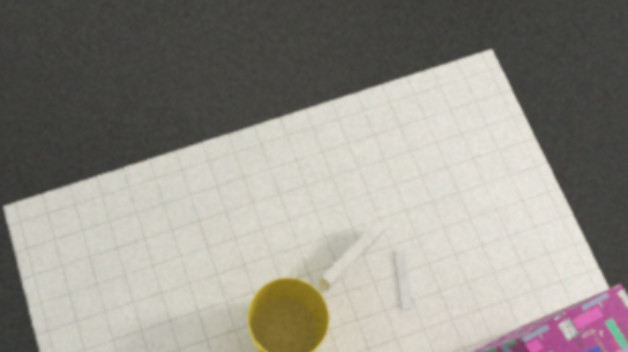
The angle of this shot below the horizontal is 72 deg.
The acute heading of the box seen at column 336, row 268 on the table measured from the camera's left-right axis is 47 deg.
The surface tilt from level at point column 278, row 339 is 0 deg.
